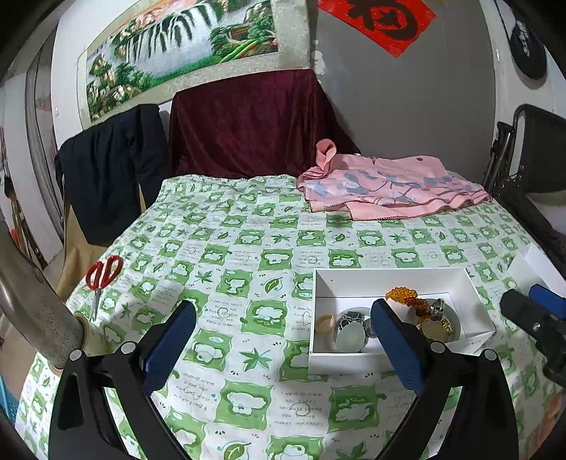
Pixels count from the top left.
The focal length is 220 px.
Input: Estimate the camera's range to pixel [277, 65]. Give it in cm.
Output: 52.3 centimetres.
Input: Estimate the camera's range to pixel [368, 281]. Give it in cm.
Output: 21.8 centimetres.
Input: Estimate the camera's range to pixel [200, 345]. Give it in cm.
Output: 19.4 centimetres.
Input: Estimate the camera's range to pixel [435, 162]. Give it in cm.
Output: 59.7 centimetres.
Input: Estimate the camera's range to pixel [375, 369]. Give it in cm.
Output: 15.5 centimetres.
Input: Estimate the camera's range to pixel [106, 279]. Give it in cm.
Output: 27.5 centimetres.
